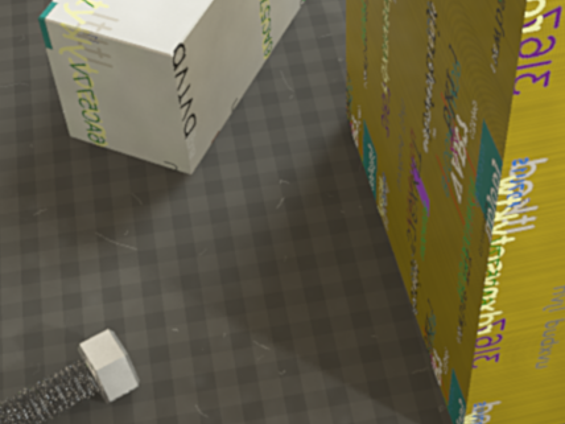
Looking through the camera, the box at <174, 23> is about 49.6 centimetres away.
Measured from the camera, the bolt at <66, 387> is 45.2 centimetres away.
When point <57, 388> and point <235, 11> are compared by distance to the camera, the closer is point <57, 388>.
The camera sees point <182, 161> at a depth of 53.5 centimetres.
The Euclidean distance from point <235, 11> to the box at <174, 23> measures 4.5 centimetres.
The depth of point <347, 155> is 54.4 centimetres.
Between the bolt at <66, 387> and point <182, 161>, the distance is 12.9 centimetres.
